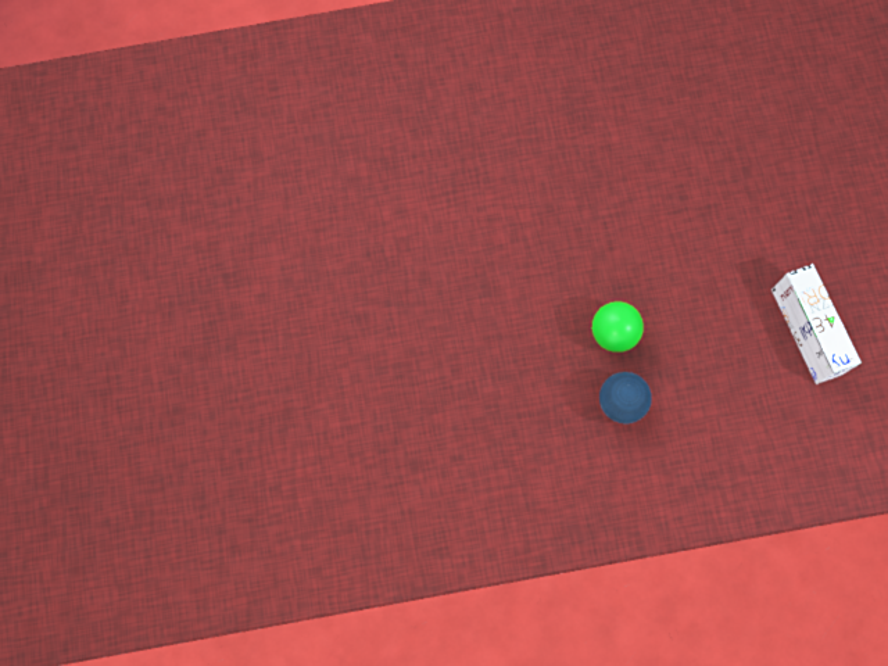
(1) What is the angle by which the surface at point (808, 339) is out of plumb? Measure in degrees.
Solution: 0°
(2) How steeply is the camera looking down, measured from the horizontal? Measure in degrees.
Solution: 74°
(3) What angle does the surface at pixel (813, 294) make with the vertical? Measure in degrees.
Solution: 90°
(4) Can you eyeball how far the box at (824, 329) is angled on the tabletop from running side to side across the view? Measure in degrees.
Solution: 70°
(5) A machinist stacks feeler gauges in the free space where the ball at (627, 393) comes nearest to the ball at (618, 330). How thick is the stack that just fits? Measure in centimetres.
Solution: 1.9 cm
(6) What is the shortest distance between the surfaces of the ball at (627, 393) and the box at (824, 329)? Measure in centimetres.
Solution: 14.0 cm
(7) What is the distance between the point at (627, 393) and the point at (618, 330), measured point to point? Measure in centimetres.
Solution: 5.4 cm
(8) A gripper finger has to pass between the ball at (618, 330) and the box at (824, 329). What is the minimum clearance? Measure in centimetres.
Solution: 12.3 cm
